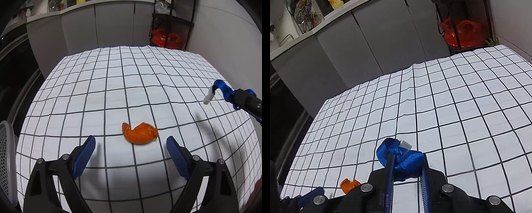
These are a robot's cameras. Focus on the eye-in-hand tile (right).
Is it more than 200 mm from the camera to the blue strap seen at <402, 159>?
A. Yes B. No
B. No

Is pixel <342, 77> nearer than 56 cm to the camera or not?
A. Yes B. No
B. No

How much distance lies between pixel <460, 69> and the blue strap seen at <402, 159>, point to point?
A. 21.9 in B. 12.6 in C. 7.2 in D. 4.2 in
B. 12.6 in

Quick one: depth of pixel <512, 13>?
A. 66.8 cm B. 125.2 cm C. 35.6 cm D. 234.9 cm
C. 35.6 cm

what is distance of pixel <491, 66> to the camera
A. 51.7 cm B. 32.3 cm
B. 32.3 cm

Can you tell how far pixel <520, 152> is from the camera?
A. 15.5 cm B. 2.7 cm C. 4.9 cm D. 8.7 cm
A. 15.5 cm

